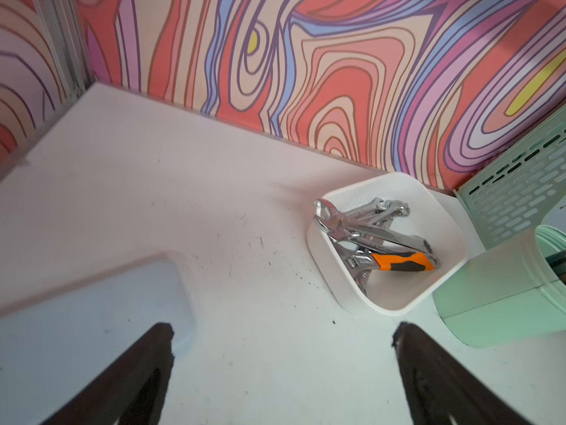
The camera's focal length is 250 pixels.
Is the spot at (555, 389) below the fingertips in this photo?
Yes.
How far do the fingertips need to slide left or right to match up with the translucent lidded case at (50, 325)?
My estimate is 19.3 cm left.
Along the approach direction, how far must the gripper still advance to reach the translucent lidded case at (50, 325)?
8.0 cm in the pointing direction.
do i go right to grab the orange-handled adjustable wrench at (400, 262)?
yes
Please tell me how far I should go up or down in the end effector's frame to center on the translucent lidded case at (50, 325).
The gripper's vertical error to the translucent lidded case at (50, 325), expressed in its own frame, is 9.7 cm down.
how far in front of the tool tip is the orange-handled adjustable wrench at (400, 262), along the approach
Roughly 23.0 cm ahead of the tips.
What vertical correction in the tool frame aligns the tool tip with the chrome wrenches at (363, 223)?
In gripper coordinates, the vertical correction needed to align with the chrome wrenches at (363, 223) is 13.0 cm down.
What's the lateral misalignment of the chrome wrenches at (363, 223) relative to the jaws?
My estimate is 12.7 cm right.
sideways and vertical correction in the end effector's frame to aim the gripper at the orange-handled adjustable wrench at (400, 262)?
Move the gripper 17.5 cm right and 16.3 cm down.
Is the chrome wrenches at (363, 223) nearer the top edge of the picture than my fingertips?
Yes.
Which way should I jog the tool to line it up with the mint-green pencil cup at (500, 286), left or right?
Right, as far as I can tell.
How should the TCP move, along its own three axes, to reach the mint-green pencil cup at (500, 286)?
The fingertips will meet the mint-green pencil cup at (500, 286) after a gripper-frame move of 26.4 cm right, 14.2 cm down and 16.3 cm forward.
